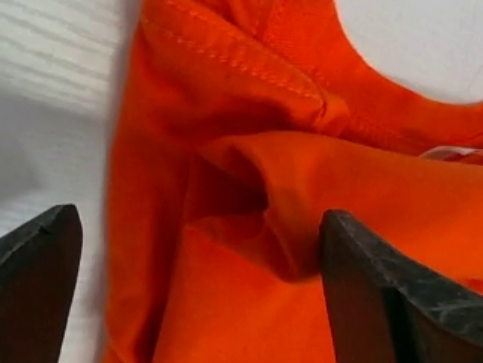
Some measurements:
In a straight line, how far is the orange-red cloth t-shirt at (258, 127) from the fingertips (m)? Reply in plain English.
0.04 meters away.

